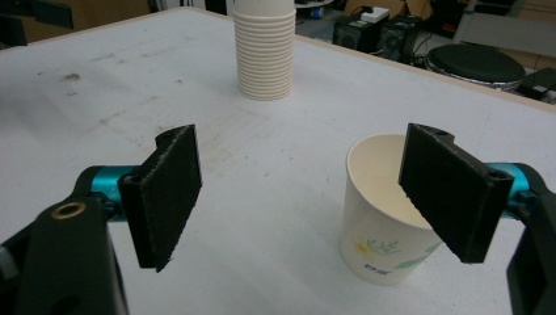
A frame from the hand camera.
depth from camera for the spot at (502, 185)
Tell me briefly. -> Maybe 6.7cm.
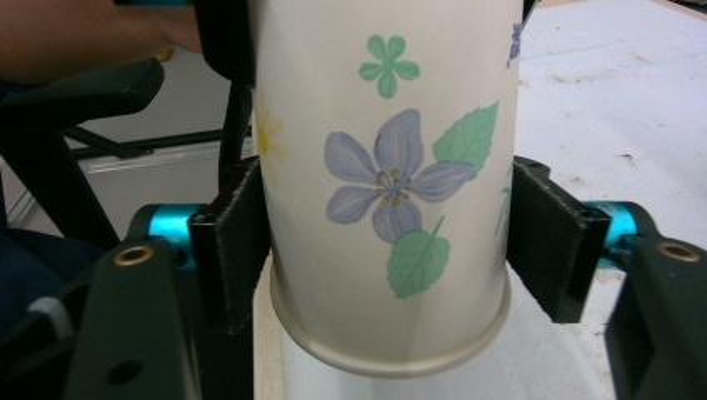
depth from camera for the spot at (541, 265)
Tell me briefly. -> Maybe 8.4cm.
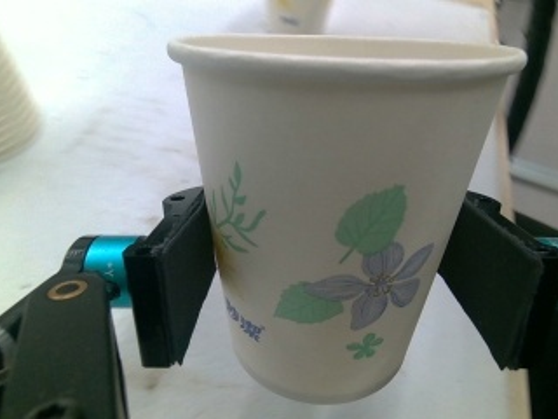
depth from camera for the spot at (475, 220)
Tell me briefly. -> Maybe 8.7cm.
